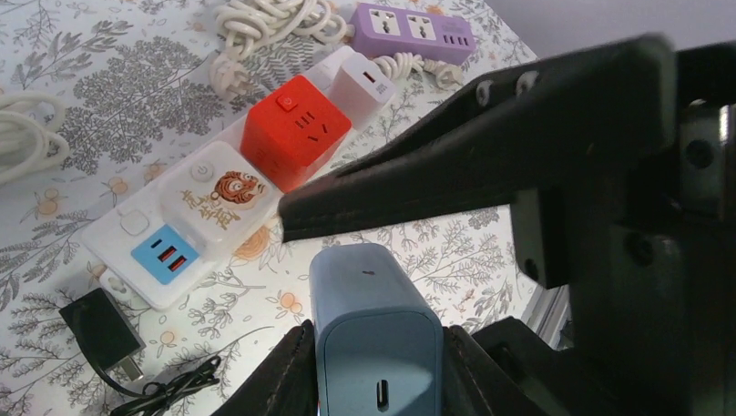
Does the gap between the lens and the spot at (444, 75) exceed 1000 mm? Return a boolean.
False
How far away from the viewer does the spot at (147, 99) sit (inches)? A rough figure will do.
13 in.
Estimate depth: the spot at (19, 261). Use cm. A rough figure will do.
27 cm.
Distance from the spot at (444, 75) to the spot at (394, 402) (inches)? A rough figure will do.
18 in.
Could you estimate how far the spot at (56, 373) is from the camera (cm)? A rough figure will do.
26 cm.
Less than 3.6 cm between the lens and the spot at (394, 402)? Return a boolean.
False
